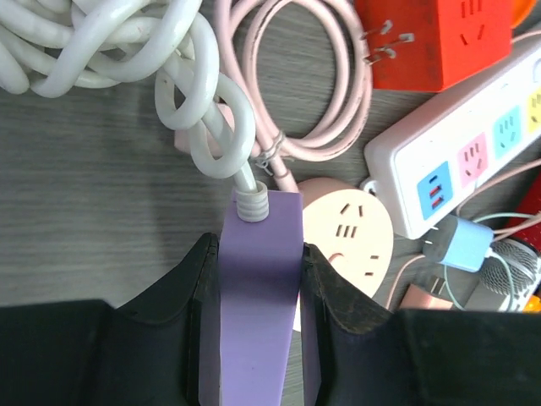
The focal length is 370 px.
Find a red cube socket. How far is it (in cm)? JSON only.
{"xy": [437, 40], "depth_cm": 18.3}
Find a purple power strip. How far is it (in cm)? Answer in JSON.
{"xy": [260, 245], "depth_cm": 11.9}
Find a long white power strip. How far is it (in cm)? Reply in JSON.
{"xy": [439, 152], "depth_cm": 25.0}
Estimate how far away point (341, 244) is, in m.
0.232
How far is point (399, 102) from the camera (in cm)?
25.9
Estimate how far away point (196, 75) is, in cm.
11.0
